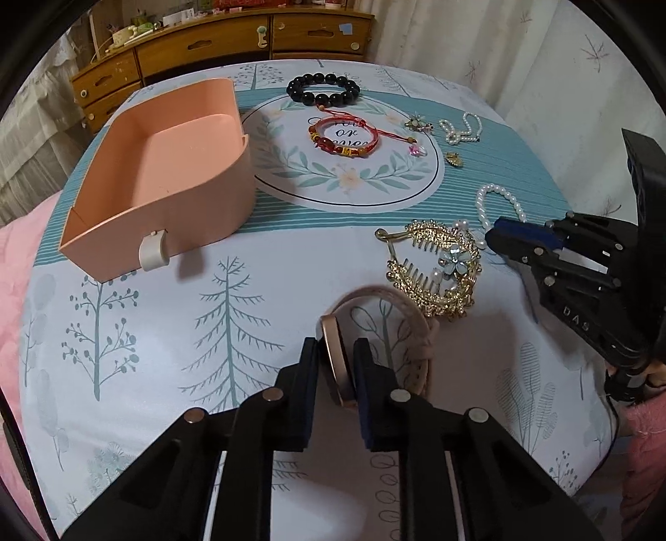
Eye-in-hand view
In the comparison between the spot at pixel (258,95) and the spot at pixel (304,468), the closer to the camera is the spot at pixel (304,468).
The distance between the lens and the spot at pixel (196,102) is 18.5 centimeters.
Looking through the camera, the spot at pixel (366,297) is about 14.4 centimeters away.
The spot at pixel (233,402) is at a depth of 11.4 centimeters.
